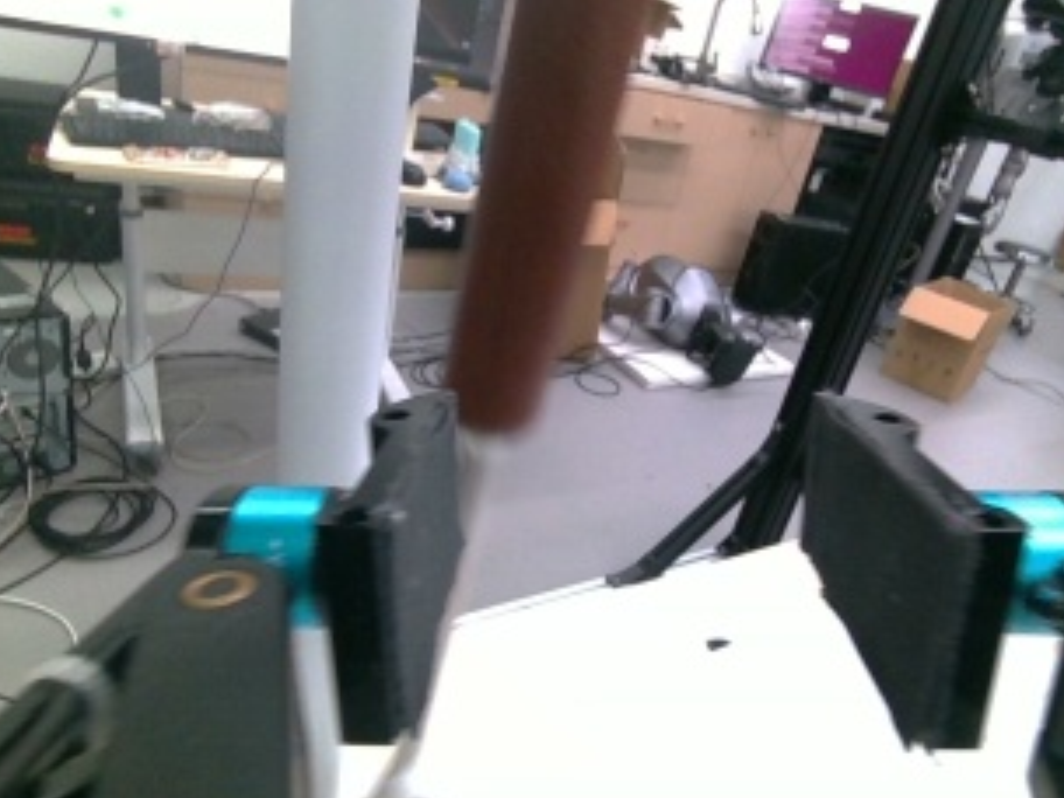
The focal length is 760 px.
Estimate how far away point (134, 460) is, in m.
1.572
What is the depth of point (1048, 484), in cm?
240.0
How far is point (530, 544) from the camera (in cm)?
162.9
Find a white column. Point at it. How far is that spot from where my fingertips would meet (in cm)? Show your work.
Where the fingertips would meet: at (625, 466), depth ≈ 11.4 cm
White column: at (344, 225), depth ≈ 12.9 cm
Forward = object depth - fingertip depth = 12.9 - 11.4 = 1.5 cm
Right of the fingertips ≈ -4.6 cm
Down from the fingertips ≈ -4.0 cm
Distance = √(forward² + right² + down²) = √(1.5² + (-4.6)² + (-4.0)²) = 6.3 cm
